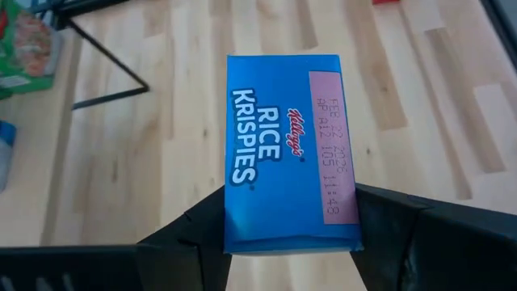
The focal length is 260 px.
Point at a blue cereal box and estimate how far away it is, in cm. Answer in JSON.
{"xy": [292, 206], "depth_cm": 8.1}
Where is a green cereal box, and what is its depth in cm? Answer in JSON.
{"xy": [29, 40], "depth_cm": 26.6}
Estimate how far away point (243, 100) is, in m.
0.094
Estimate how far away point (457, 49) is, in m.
0.355
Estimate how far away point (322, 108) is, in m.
0.093
